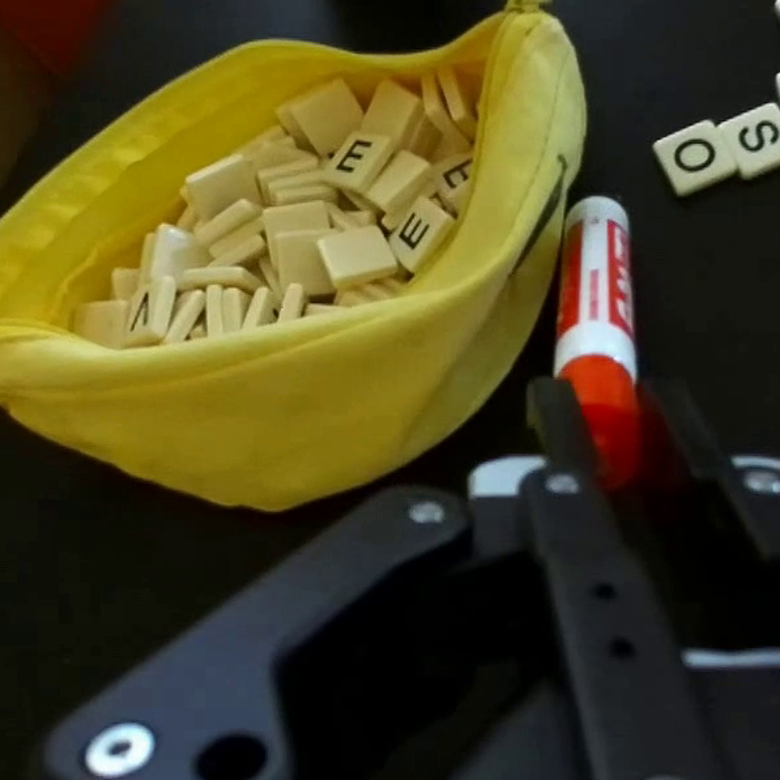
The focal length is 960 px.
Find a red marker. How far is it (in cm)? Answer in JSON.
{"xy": [597, 297], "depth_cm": 20.8}
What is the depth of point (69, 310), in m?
0.281
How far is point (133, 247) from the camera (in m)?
0.296
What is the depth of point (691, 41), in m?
0.302
